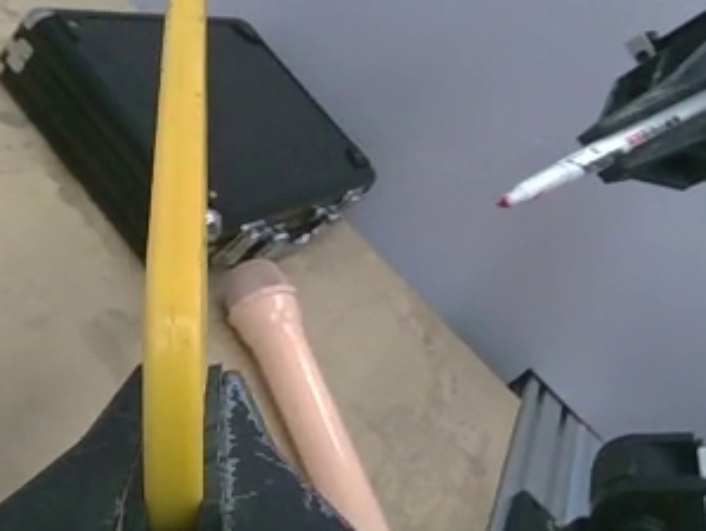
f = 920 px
Operator: What's the z-distance of the spot at pixel <681, 128> from the camera?
Robot: 0.384 m
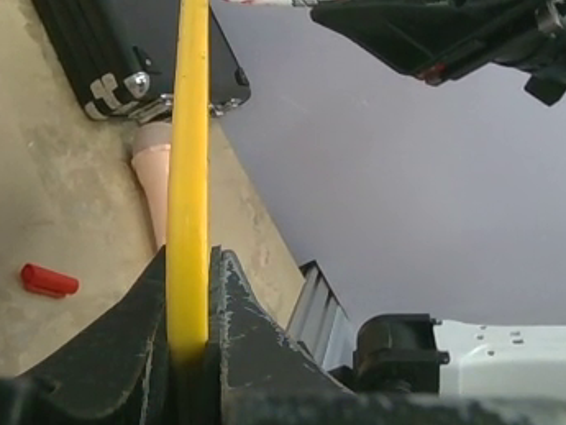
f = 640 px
Operator: What's the z-distance of the spot at pixel <133, 0> from the camera?
Robot: 0.552 m
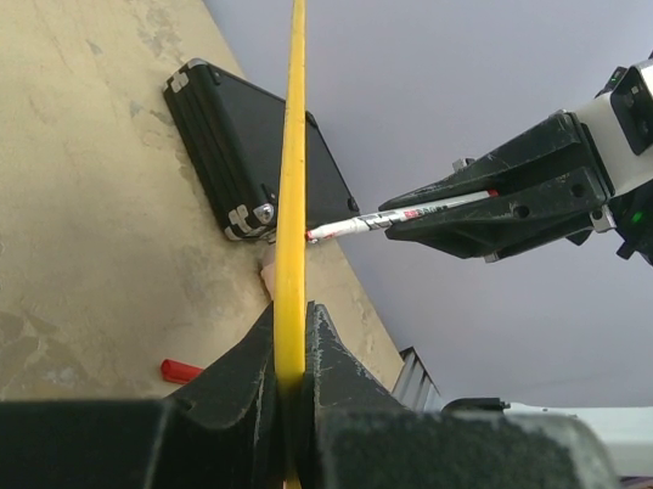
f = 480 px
Operator: What's the z-distance of the spot at pixel <276, 198> from the camera?
Robot: 0.527 m
